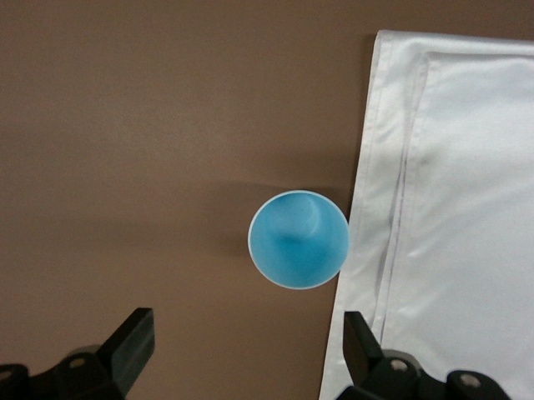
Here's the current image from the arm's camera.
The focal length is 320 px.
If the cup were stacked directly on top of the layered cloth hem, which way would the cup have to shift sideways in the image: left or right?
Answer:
Right
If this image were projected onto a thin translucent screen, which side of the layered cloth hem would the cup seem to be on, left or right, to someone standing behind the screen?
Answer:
Right
